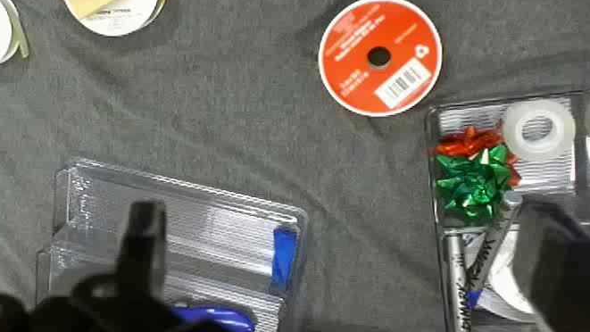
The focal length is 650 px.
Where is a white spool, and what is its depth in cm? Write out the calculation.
Pixel: (540, 148)
Opposite edges: (538, 99), (538, 161)
Size in the image = 161 - 99 = 62 px
Real size ~ 5.2 cm
Distance from the camera = focal length * real size / size in the image = 650 * 5.2 / 62 = 54.5 cm
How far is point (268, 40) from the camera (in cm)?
59.9
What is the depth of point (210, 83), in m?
0.628
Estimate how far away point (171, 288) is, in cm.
70.6
